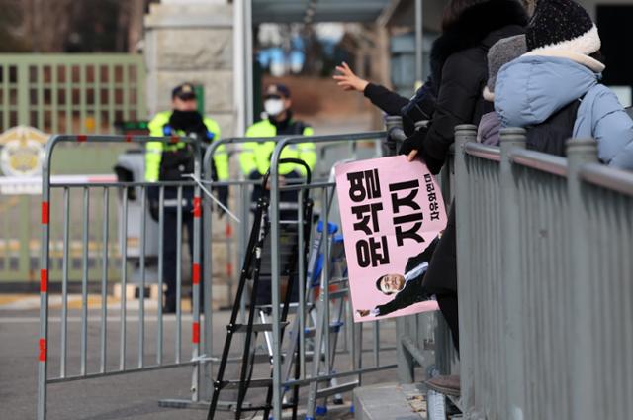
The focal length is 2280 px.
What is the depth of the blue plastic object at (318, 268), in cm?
1191.9
